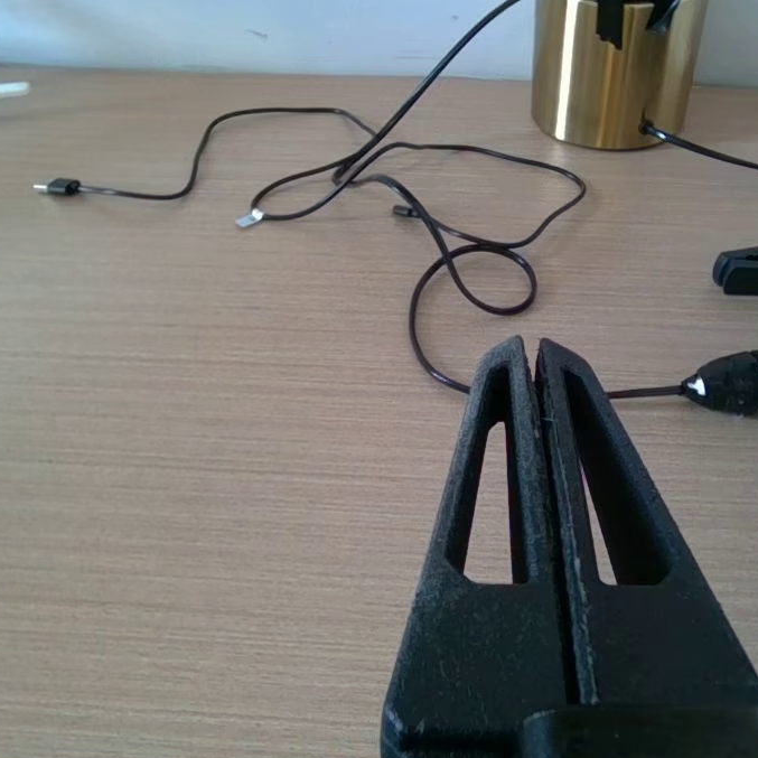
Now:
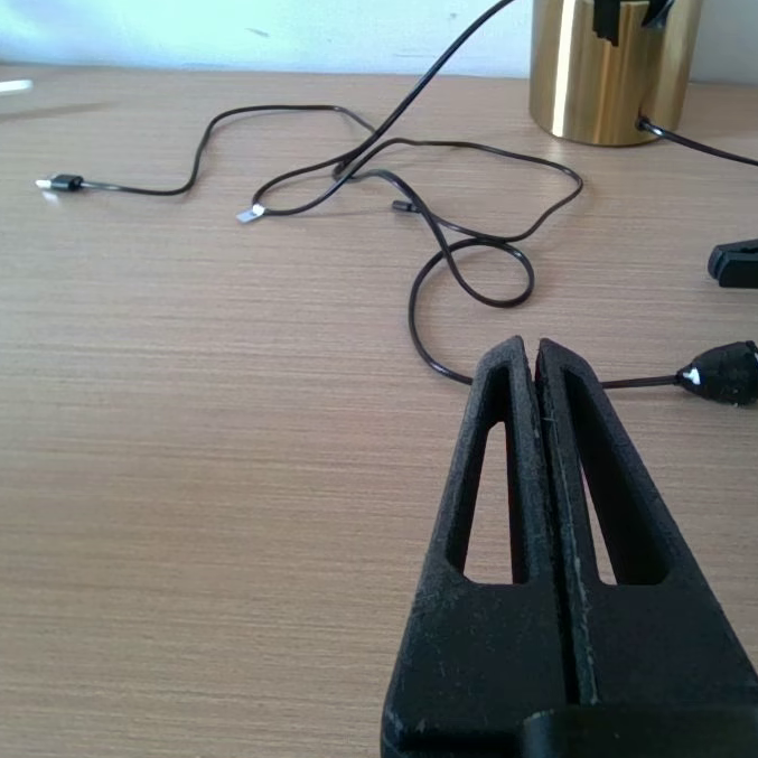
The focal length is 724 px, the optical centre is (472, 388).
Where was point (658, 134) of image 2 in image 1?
[662, 138]
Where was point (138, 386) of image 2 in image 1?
[134, 395]
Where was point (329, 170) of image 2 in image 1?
[329, 174]
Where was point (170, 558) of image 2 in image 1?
[166, 572]
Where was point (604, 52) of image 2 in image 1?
[607, 55]
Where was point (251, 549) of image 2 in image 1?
[249, 563]
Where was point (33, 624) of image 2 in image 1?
[26, 640]
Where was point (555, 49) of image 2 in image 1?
[558, 52]
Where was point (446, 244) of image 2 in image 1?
[447, 250]
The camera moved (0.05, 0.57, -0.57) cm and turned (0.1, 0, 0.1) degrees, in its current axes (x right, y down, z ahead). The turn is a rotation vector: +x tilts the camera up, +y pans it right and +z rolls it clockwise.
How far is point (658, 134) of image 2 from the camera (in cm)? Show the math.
Match in image 1: (662, 138)
Lens distortion: small
Without the rotation = (662, 138) rotated by (-0.1, 0, -0.1) degrees = (661, 139)
Shift in y = 139 - 134 = 5 px, too small to triangulate
Estimated depth: about 55.2 cm
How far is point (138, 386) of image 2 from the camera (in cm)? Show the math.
Match in image 1: (134, 395)
Lens distortion: small
Without the rotation = (134, 395) rotated by (-0.1, 0, -0.1) degrees = (134, 397)
Shift in y = 397 - 386 = 11 px
Pixels from centre = 397 - 388 = 9 px
Depth = (focal length * move down - pixels from centre * move ahead) / shift = (724 * 0.57 - 9 * (-0.57)) / 11 = (412.68 - (-5.13)) / 11 = 417.81 / 11 = 38.0 cm
